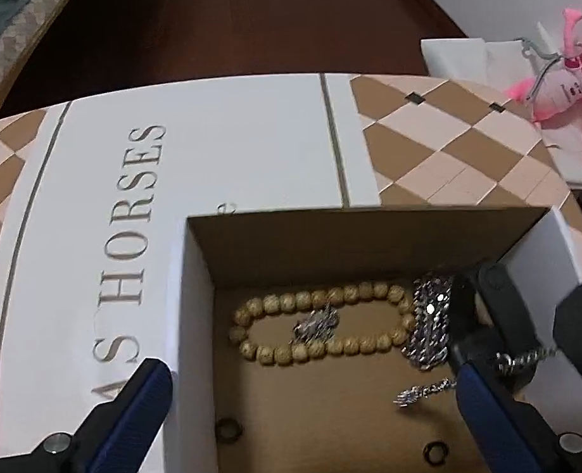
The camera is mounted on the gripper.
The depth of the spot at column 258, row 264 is 19.0 centimetres.
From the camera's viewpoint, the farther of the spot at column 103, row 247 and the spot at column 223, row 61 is the spot at column 223, row 61.
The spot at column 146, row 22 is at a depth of 118.8 centimetres.
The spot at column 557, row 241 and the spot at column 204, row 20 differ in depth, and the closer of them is the spot at column 557, row 241.
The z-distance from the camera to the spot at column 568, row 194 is 25.8 centimetres.
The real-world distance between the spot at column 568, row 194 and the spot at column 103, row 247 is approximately 34.8 centimetres.
